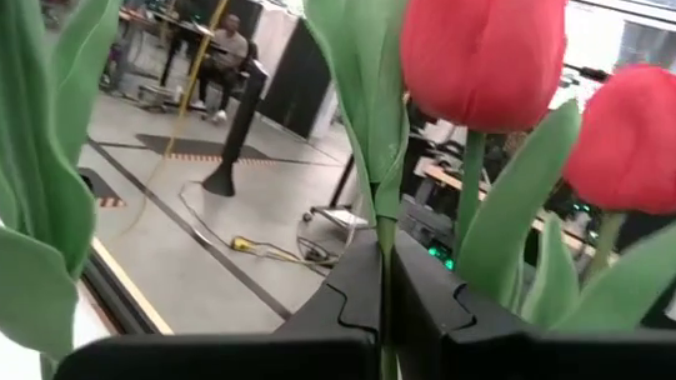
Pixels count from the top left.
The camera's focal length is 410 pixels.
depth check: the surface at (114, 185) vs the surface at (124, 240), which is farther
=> surface at (114, 185)
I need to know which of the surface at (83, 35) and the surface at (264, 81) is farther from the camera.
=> surface at (264, 81)
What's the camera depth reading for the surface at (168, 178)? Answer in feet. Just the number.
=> 9.9
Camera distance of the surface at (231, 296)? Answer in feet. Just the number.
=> 6.7
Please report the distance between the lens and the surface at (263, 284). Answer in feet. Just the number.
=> 7.3
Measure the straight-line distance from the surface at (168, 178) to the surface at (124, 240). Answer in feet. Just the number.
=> 3.3
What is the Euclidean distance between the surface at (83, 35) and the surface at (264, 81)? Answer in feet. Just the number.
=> 9.6
